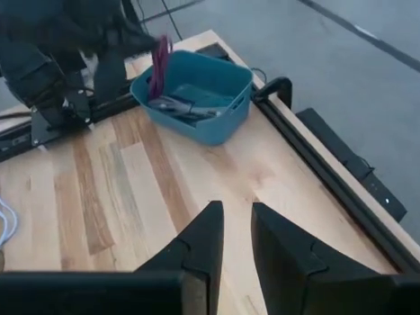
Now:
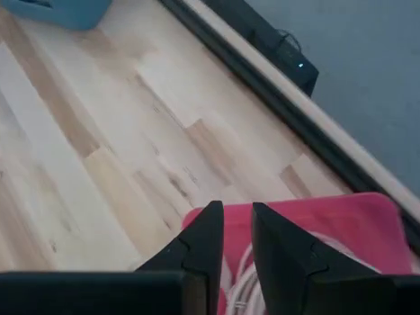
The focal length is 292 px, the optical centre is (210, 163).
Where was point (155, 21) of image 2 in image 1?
[276, 150]
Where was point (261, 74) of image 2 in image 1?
[383, 223]
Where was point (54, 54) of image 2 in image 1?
[181, 161]
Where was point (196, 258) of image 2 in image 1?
on the gripper
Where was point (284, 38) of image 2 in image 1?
[371, 170]
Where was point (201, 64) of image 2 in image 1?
[319, 199]
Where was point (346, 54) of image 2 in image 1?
out of view
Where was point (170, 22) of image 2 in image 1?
[290, 154]
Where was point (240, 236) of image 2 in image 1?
out of view
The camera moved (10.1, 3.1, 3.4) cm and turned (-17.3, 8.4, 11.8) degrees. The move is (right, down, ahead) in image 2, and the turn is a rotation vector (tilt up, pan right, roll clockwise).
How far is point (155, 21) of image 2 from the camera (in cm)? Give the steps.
Match in image 1: (276, 150)
Lens distortion: small
Corrected for the turn = (276, 150) rotated by (17.3, -8.4, -11.8) degrees = (221, 50)
Disparity in x = 221 - 155 = 66 px
Pixels from centre = 221 - 210 = 11 px
Depth = (focal length × move right - pixels from centre × move ahead) / disparity = (292 × 10.1 - 11 × 3.4) / 66 = (2949.2 - 37.4) / 66 = 2911.8 / 66 = 44.1 cm
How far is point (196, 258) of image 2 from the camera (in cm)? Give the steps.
Match in image 1: it moves with the camera, so can't triangulate
Depth by eye ≈ 6.4 cm
